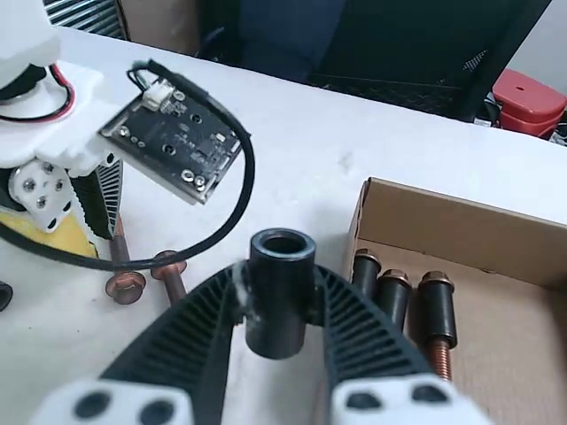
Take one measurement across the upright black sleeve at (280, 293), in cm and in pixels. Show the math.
True span ≈ 2.3 cm
Opposite edges: (236, 292), (313, 294)
Span in pixels = √((313 − 236)² + (294 − 292)²) = 77 px
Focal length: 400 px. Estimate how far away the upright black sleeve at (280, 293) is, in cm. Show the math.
Depth = focal length × true span ÷ span in pixels = 400 × 2.3 ÷ 77 = 11.9 cm
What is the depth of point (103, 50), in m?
0.427
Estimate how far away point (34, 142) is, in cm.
14.9
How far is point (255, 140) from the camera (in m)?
0.334
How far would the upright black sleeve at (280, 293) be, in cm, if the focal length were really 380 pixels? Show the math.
Depth = focal length × true span ÷ span in pixels = 380 × 2.3 ÷ 77 = 11.4 cm
